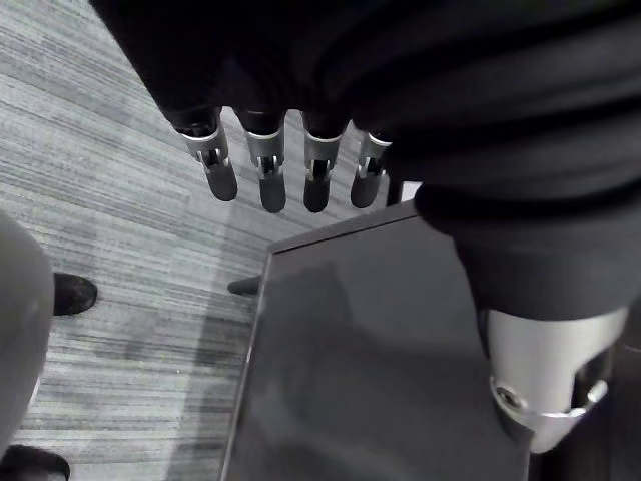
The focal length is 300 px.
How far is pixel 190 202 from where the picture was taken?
0.62m

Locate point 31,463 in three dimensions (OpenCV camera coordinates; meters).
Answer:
(-0.434, 0.310, 0.427)

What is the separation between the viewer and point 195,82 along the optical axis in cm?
6.6

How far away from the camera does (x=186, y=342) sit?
587 millimetres

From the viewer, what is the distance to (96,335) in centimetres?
50.8

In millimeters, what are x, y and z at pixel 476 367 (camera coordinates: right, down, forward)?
(75, 60, 155)

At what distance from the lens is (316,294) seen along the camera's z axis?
30.3 cm

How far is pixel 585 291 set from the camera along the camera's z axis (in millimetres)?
65

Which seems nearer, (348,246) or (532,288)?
(532,288)

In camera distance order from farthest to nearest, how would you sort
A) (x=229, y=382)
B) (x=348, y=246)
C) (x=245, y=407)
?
(x=229, y=382), (x=245, y=407), (x=348, y=246)

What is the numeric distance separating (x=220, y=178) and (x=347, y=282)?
0.15 metres

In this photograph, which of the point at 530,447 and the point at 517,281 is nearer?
the point at 517,281

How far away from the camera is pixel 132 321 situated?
539 mm

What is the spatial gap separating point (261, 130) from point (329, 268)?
19.2cm

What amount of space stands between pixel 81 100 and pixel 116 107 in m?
0.05

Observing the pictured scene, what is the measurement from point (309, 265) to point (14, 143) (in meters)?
0.54

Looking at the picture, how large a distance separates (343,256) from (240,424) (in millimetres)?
245

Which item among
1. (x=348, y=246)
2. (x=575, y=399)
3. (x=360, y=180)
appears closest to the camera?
(x=575, y=399)

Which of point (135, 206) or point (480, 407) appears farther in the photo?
point (135, 206)

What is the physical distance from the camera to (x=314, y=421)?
0.816 ft

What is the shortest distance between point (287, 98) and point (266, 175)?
0.09 meters

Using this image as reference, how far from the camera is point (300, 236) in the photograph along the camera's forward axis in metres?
0.37

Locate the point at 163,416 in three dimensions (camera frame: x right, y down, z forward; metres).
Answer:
(-0.303, 0.303, 0.553)
